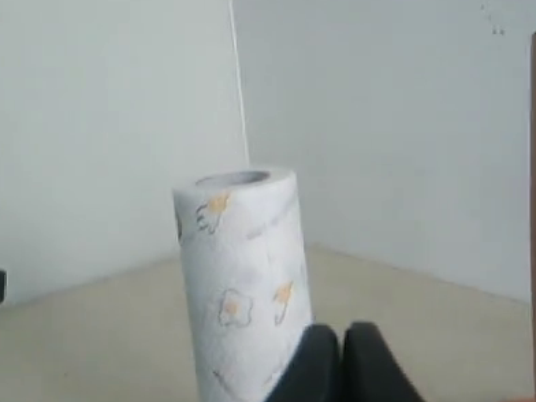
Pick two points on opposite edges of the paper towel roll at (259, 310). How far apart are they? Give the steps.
True span ≈ 7.8 cm
Endpoints: (190, 319), (309, 305)
Apparent span = √((309 − 190)² + (319 − 305)²) = 120 px
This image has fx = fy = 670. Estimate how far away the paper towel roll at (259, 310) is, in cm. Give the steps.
Depth = focal length × true span / apparent span = 670 × 7.8 / 120 = 43.5 cm
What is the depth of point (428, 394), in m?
0.64
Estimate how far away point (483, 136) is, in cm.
80.3
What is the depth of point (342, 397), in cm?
10.1
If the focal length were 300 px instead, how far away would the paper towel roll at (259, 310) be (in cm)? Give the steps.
Depth = focal length × true span / apparent span = 300 × 7.8 / 120 = 19.5 cm
